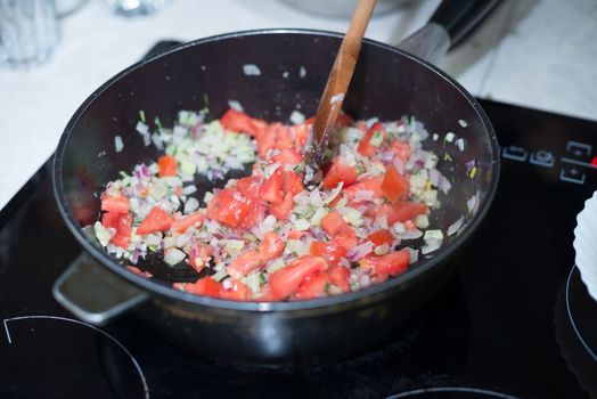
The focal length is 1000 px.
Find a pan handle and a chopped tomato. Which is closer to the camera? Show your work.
Pan handle: at (95, 292), depth ~ 58.2 cm
Chopped tomato: at (294, 275), depth ~ 65.7 cm
Comparison: 58.2 < 65.7
Answer: pan handle
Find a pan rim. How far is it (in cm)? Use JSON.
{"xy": [294, 304], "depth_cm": 56.2}
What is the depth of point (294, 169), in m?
0.768
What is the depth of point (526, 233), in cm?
74.7
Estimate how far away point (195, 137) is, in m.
0.840
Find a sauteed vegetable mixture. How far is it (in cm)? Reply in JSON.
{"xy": [278, 206], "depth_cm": 75.0}
